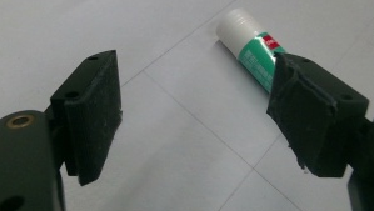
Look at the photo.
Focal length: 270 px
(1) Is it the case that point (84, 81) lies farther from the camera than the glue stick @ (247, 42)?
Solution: nope
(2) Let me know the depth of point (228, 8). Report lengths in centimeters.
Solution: approximately 21.4 cm
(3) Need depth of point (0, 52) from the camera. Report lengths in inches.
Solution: approximately 6.9 in
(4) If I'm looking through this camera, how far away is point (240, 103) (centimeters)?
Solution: approximately 17.5 cm
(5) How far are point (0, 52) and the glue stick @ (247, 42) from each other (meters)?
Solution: approximately 0.163 m
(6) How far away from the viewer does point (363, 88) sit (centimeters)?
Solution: approximately 19.0 cm
